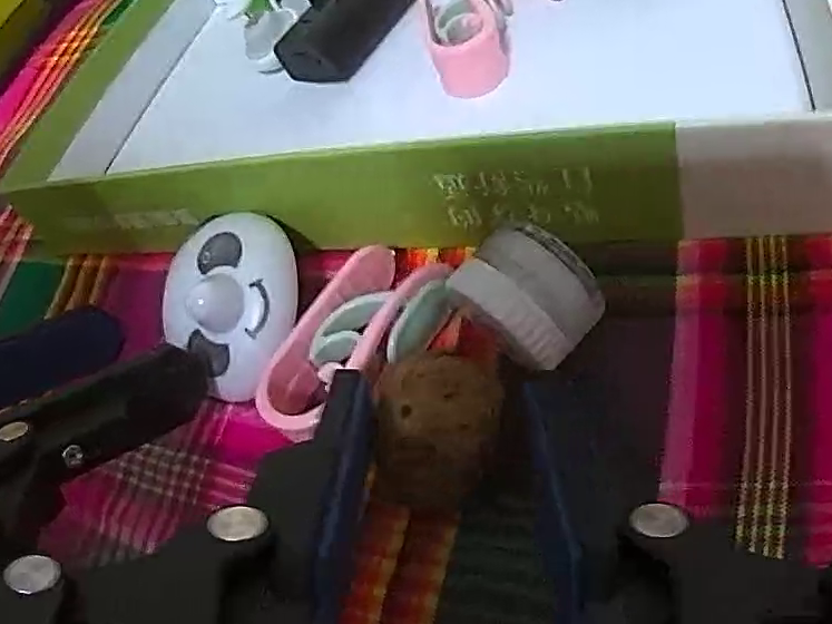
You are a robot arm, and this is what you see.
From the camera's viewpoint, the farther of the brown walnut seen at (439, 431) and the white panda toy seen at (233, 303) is the white panda toy.
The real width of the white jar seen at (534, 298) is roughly 2.6cm.
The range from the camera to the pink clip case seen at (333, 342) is 13.9cm.
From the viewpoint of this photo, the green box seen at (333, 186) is 15.1cm away.
